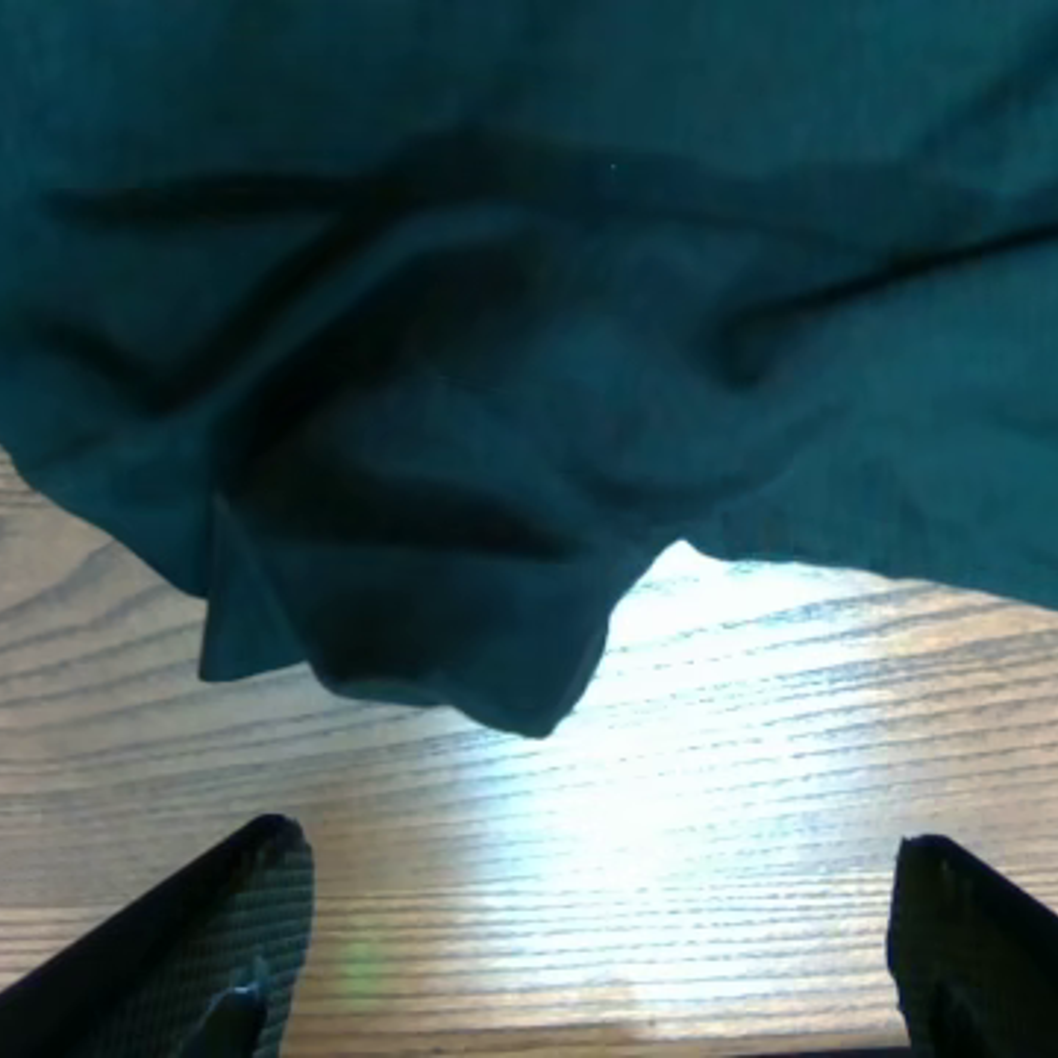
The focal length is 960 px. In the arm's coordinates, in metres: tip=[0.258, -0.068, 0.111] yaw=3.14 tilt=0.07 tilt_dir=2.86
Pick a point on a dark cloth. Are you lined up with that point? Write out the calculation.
Dark cloth: pixel (439, 298)
Where the gripper would land: (566, 440)
Offset right in the picture: about -0.024 m
Offset up in the picture: about 0.028 m
Picture right, in the arm's axes = (cos(yaw), sin(yaw)) = (cos(3.14), sin(3.14)) = (-1.000, 0.002)
Picture up, in the arm's axes = (-sin(yaw), cos(yaw)) = (-0.002, -1.000)
Move = offset right * picture right + offset up * picture up = -0.024 * (-1.000, 0.002) + 0.028 * (-0.002, -1.000) = (0.024, -0.028) m
Goal = tip + move = (0.258, -0.068) + (0.024, -0.028) = (0.282, -0.096) m
Length of the move = sqrt(0.024^2 + (-0.028)^2) = 0.037 m
Lined up (within 0.02 m)? 0.037 >= 0.02, so no
